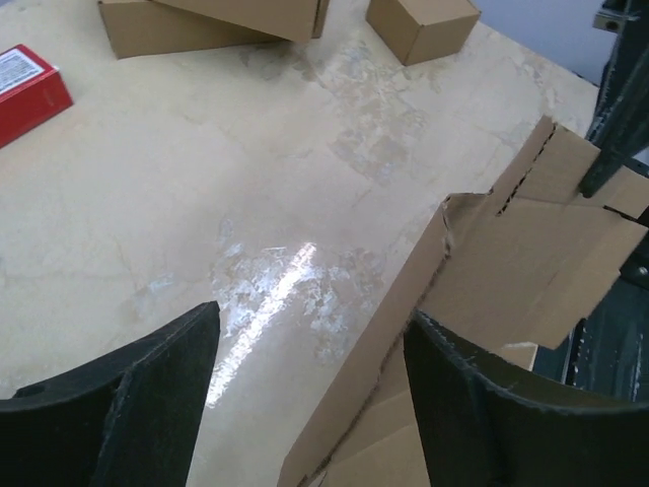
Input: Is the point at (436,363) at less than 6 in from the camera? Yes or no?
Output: yes
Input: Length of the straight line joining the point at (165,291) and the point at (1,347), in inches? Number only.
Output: 4.9
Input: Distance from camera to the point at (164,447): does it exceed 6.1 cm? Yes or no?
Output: yes
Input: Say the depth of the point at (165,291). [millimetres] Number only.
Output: 347
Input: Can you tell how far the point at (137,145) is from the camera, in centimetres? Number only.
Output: 40.3
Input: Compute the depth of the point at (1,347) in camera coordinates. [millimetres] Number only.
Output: 303
